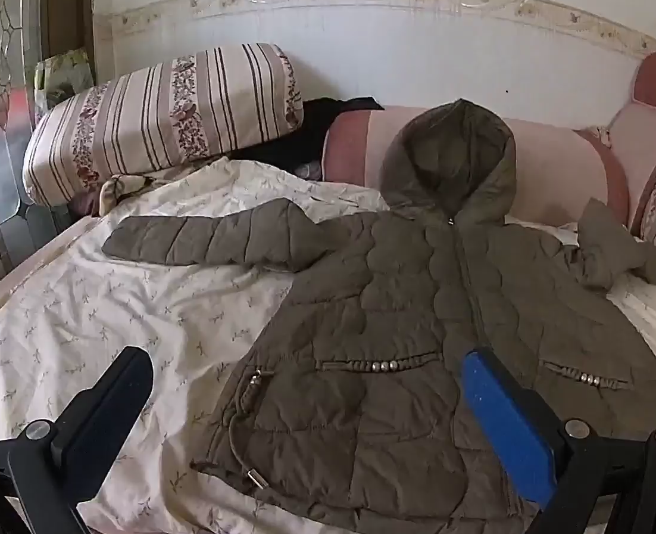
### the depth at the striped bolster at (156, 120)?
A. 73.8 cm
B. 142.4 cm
A.

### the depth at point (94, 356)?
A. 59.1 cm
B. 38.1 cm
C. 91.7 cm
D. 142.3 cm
B.

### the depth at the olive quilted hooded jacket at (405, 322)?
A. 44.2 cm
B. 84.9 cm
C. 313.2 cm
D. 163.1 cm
A.

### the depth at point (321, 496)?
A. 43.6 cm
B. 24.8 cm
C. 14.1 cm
B.

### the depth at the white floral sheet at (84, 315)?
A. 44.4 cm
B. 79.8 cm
A.

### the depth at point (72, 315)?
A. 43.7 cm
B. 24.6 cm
A.

